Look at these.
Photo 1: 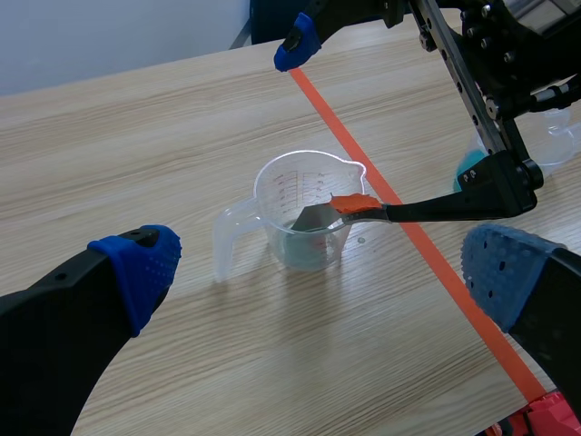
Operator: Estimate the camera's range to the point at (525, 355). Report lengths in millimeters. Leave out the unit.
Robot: 308
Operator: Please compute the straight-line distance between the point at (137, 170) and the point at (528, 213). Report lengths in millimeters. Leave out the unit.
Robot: 454
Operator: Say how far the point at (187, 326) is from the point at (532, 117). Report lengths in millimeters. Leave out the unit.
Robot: 409
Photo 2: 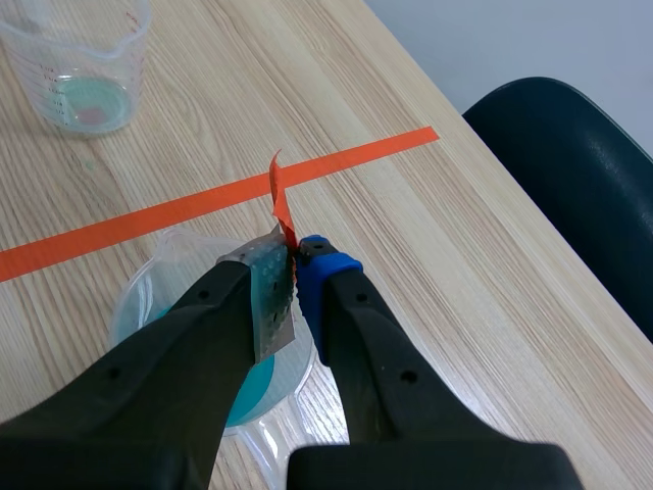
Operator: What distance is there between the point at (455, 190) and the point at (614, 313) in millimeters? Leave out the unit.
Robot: 211
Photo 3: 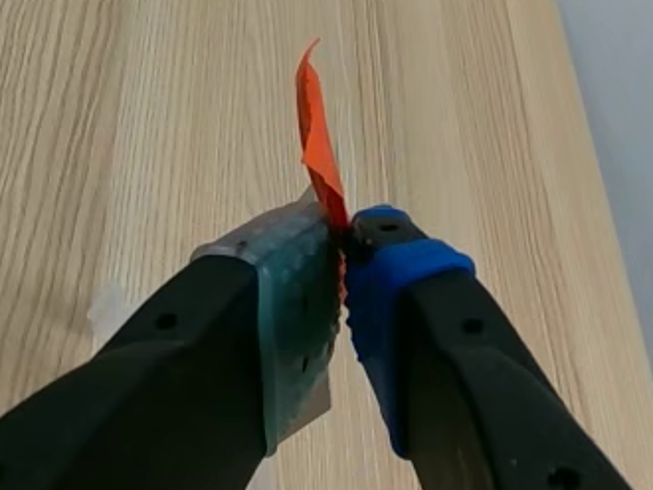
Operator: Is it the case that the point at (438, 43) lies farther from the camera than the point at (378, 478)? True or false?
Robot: True.
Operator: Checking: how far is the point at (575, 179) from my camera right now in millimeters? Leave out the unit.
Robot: 610
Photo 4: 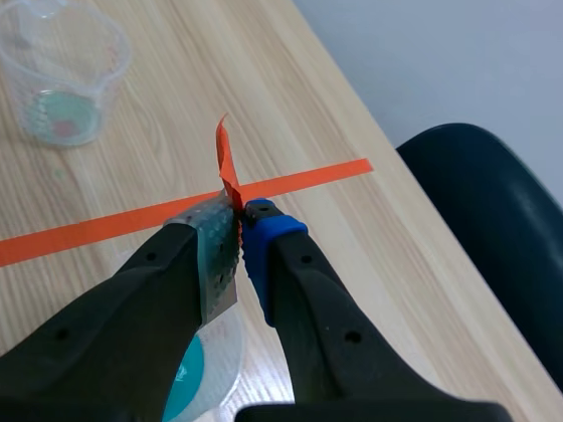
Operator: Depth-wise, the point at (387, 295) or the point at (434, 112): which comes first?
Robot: point at (387, 295)
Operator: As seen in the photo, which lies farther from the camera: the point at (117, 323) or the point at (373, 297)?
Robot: point at (373, 297)
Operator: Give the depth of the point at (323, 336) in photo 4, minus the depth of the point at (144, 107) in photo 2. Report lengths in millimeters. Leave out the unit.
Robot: -266
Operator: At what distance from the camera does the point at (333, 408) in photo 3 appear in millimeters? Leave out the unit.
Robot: 424
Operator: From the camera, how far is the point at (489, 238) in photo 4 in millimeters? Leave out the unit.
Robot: 506
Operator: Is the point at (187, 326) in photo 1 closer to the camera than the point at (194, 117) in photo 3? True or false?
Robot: True.
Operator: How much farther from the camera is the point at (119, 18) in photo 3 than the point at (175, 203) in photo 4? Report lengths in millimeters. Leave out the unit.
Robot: 125
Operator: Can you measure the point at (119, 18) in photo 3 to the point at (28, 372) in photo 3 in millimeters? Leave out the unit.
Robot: 224
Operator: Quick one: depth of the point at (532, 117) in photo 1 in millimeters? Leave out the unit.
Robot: 374
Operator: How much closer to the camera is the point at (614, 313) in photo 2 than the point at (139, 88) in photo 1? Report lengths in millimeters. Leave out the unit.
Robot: 96
